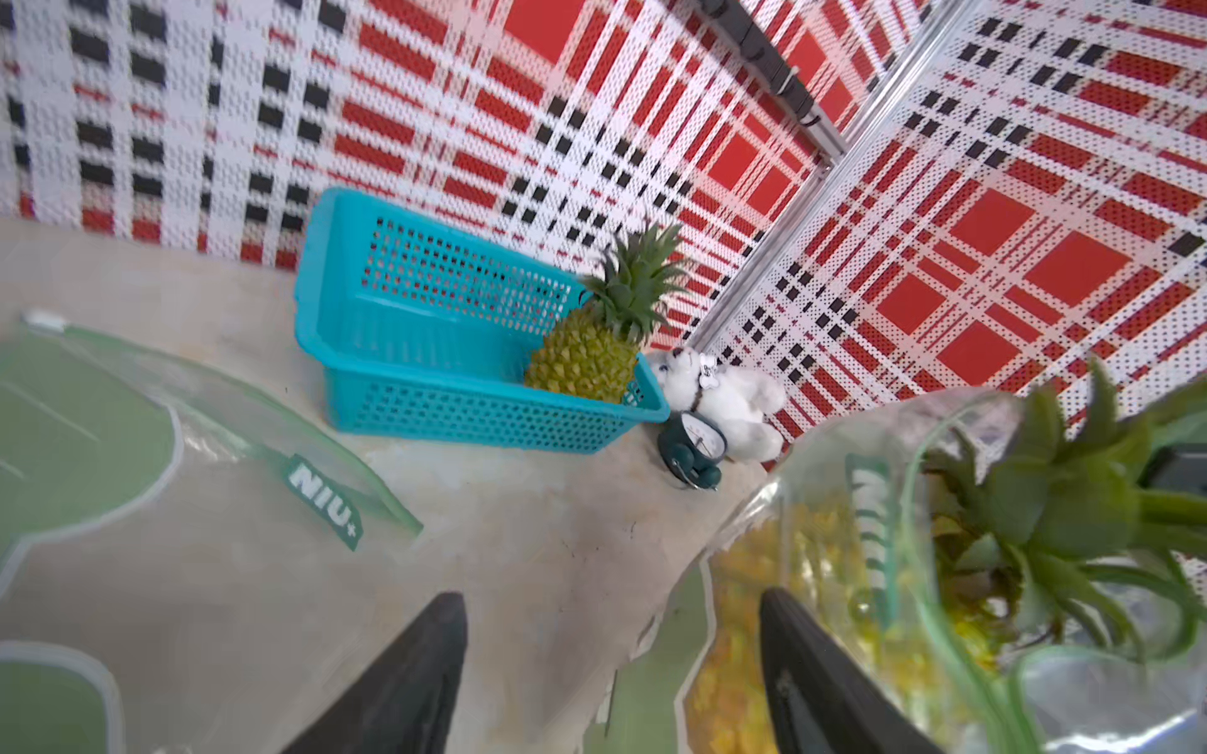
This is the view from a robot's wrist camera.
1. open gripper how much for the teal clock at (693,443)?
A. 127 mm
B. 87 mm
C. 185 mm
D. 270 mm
B
